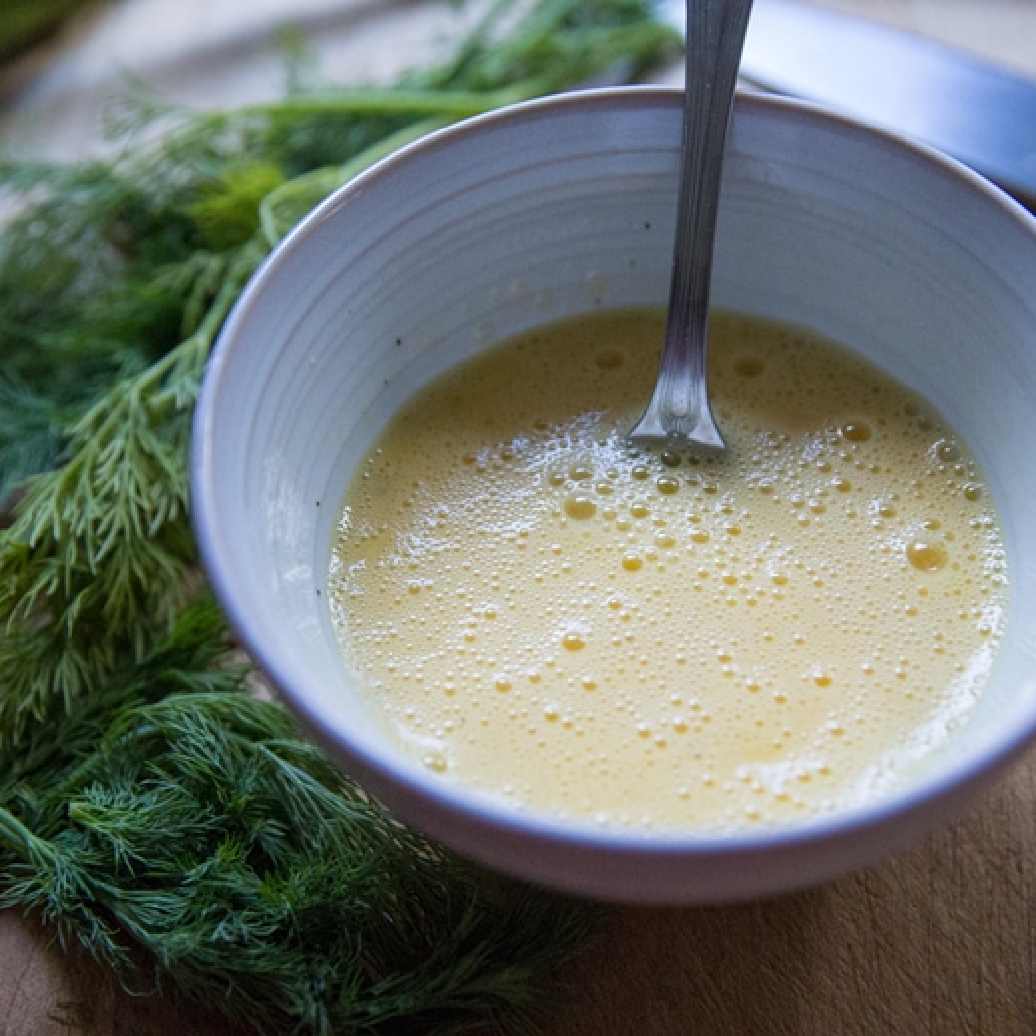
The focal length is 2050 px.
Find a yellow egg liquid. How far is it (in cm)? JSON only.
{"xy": [670, 578], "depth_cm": 32.3}
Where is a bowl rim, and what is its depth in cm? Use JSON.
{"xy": [622, 835], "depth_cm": 25.8}
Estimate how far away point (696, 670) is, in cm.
31.0
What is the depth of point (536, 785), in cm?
30.0
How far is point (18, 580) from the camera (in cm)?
33.5
